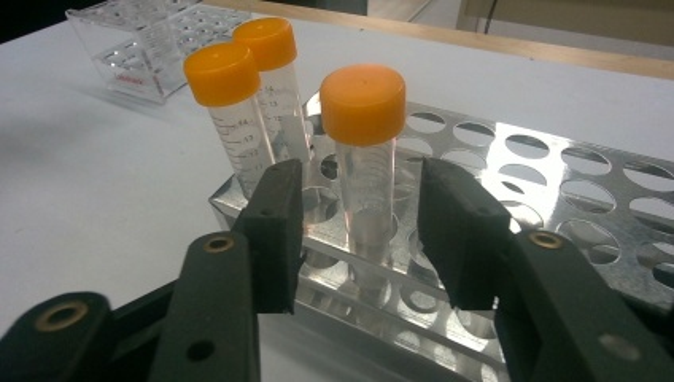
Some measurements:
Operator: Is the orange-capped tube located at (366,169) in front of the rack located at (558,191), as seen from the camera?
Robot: Yep
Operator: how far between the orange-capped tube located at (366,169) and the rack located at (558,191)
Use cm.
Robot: 8.7 centimeters or so.
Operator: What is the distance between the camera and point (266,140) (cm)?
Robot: The camera is 12.4 centimeters from point (266,140).
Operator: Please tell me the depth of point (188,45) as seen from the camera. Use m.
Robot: The depth is 0.338 meters.
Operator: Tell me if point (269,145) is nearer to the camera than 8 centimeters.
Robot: Nope
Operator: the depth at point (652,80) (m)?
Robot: Close to 0.331 meters.
